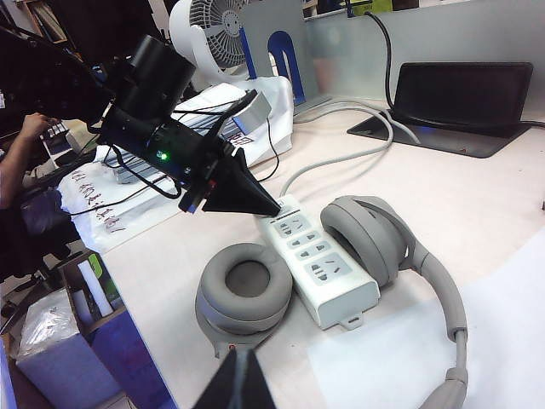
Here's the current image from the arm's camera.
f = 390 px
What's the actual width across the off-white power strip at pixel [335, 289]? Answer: 5.7 centimetres
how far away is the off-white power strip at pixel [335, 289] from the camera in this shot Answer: 31.4 centimetres
